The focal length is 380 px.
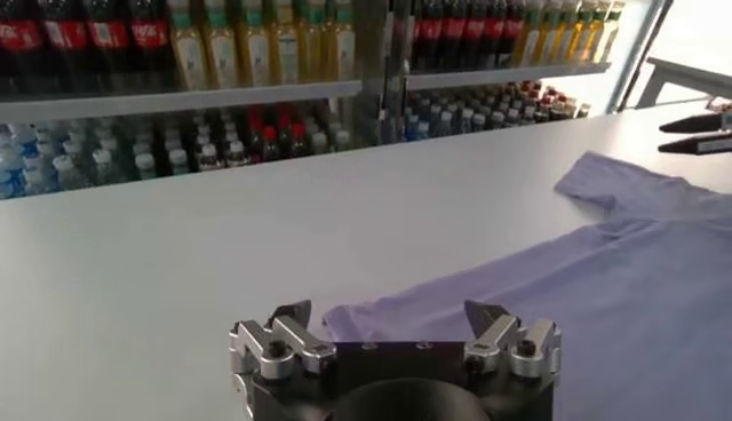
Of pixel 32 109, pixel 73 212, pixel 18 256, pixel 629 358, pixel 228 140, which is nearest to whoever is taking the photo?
pixel 629 358

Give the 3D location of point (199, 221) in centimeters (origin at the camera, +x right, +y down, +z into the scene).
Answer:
(-16.1, 0.5, 36.5)

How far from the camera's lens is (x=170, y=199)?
1.273 feet

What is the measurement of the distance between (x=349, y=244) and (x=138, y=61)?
0.722 meters

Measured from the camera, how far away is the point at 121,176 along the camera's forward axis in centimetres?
88.1

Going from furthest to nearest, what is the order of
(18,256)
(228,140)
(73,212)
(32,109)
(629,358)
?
(228,140) > (32,109) > (73,212) > (18,256) > (629,358)

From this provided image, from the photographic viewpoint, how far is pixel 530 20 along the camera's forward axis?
1.126 meters

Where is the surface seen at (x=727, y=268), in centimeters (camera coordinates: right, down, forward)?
(34.5, 4.9, 35.7)

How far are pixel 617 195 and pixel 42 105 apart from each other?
0.999 m

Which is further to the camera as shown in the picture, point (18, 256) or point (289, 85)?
point (289, 85)

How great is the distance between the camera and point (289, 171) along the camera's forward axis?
45.2 centimetres

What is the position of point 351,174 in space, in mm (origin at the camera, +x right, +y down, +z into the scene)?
(-17, -51, 455)

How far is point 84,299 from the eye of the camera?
28.1 centimetres

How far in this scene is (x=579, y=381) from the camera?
0.253m

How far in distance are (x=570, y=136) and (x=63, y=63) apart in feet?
3.108

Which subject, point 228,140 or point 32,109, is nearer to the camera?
point 32,109

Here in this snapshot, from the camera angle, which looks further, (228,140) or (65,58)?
(228,140)

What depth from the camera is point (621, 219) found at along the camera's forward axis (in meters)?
0.417

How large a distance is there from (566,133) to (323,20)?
614 millimetres

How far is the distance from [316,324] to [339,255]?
0.076 metres

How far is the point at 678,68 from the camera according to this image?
113.2 cm

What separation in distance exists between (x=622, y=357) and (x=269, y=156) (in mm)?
876

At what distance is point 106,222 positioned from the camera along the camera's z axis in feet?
1.158
